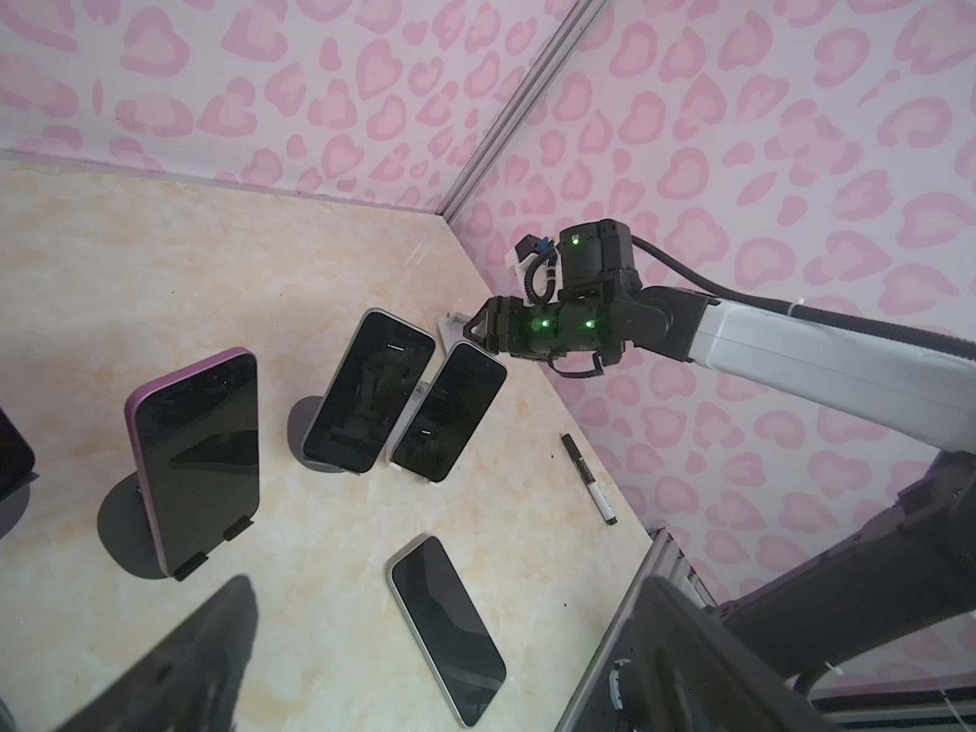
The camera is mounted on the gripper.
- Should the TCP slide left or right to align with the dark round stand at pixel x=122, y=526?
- left
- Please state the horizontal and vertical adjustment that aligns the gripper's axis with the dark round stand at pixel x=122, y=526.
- left: 234 millimeters, down: 146 millimeters
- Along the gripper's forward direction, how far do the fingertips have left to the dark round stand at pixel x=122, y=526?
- 161 millimeters
